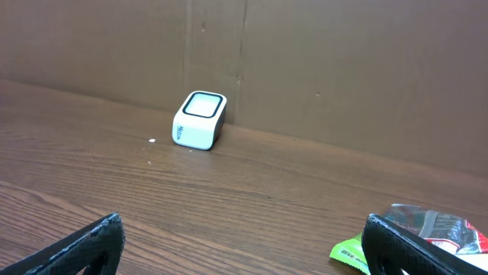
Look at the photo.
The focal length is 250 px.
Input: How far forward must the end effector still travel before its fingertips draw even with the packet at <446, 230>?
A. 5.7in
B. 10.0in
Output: A.
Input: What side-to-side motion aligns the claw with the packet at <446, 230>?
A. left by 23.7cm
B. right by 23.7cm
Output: B.
